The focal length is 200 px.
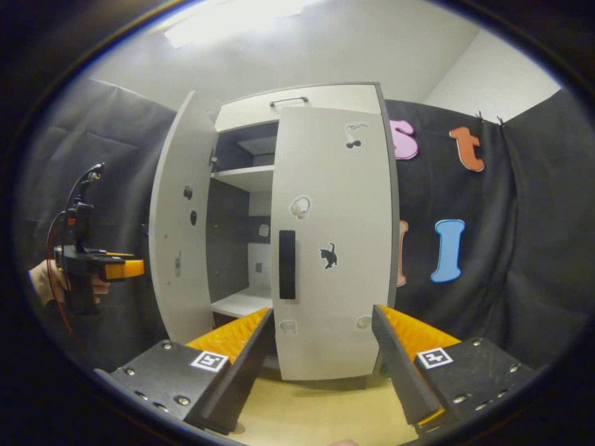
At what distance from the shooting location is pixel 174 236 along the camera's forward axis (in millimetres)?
413

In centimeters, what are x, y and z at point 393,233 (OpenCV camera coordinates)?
(20.6, 2.6, 39.2)

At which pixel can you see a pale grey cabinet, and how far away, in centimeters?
[295,102], 48.5 centimeters

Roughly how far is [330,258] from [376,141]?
32.8 cm

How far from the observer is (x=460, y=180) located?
65.6 cm

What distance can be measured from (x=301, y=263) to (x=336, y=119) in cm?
38.5

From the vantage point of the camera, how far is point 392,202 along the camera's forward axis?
39.6cm

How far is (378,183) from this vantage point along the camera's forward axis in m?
0.404

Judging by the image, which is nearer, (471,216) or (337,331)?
(337,331)

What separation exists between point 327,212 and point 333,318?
26.8cm

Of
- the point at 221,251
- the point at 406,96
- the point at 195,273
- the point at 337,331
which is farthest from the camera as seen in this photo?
the point at 406,96

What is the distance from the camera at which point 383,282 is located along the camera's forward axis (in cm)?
38.6

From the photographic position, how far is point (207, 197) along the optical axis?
52.8 cm

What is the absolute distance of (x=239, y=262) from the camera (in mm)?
735

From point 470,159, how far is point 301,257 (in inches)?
37.11

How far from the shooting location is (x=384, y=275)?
387mm

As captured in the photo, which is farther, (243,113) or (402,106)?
(402,106)

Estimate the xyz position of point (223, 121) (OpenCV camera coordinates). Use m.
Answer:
(-0.245, -0.362, 0.528)
